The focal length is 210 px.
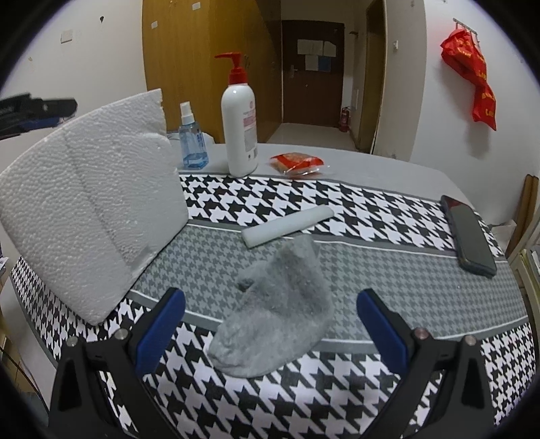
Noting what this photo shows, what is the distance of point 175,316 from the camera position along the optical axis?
9.2cm

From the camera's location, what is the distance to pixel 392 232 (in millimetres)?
221

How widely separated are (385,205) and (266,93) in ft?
8.655

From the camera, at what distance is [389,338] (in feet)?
0.221

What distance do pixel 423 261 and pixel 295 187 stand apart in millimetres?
201

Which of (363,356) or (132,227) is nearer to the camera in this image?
(363,356)

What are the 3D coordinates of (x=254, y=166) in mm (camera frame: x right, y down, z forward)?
(-27, -105, 334)

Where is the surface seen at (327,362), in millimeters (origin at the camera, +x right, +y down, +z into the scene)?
(41, 96, 124)

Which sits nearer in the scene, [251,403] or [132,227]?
[251,403]

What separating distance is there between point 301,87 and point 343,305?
3.822m

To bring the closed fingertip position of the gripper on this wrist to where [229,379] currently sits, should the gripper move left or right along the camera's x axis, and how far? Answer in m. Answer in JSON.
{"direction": "left", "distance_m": 0.030}

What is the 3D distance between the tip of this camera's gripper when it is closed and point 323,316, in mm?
44

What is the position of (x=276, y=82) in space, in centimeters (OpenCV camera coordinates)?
(9.2, -230.1, 263.3)

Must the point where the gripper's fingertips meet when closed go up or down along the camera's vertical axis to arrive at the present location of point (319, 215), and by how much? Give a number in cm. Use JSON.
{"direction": "up", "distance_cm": 5.3}

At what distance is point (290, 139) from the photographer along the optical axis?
273.2cm

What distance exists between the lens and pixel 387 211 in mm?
250

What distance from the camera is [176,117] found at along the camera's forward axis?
1.266m

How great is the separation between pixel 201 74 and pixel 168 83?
28.7 centimetres

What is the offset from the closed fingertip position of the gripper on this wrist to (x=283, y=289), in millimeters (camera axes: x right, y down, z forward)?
(9, 7, 17)

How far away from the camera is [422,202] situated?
269 millimetres

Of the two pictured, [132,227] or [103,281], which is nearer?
[103,281]

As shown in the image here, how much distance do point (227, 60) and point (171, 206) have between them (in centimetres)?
156.8

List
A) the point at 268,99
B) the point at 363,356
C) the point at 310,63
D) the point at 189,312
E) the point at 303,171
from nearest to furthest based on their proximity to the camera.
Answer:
the point at 363,356 → the point at 189,312 → the point at 303,171 → the point at 268,99 → the point at 310,63

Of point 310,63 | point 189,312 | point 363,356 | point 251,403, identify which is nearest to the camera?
point 251,403

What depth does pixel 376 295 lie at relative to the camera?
92 mm

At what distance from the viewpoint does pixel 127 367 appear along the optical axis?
44 millimetres

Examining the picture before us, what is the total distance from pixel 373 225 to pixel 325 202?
7.1 cm
